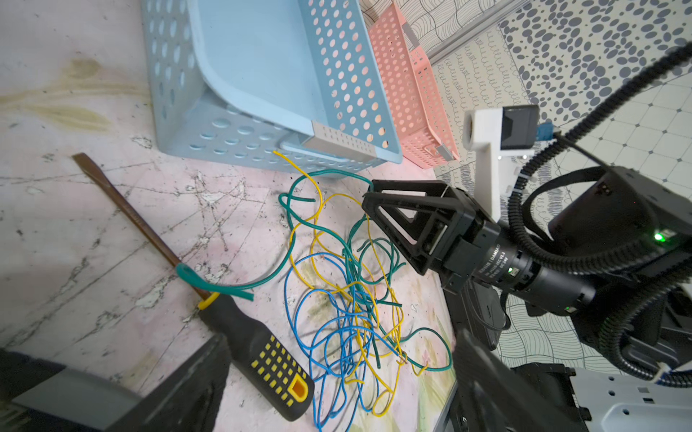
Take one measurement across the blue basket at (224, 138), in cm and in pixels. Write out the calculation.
Physical size ≈ 22.3 cm
Edges: (150, 86), (382, 86)
Size in the image = 382 - 150 = 232 px
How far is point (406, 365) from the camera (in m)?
0.307
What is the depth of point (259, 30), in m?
0.262
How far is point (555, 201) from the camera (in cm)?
59.1
